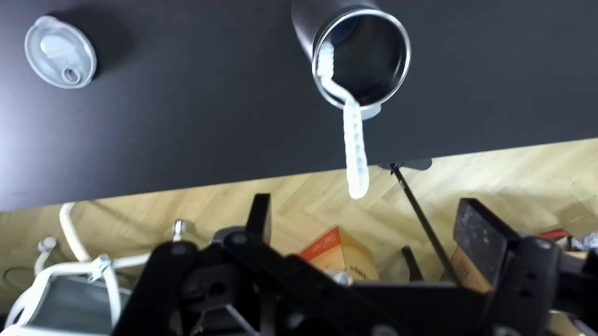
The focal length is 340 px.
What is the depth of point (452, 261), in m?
1.959
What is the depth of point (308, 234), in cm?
177.7
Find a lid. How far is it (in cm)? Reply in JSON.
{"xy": [61, 53], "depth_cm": 47.5}
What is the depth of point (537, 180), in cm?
171.4
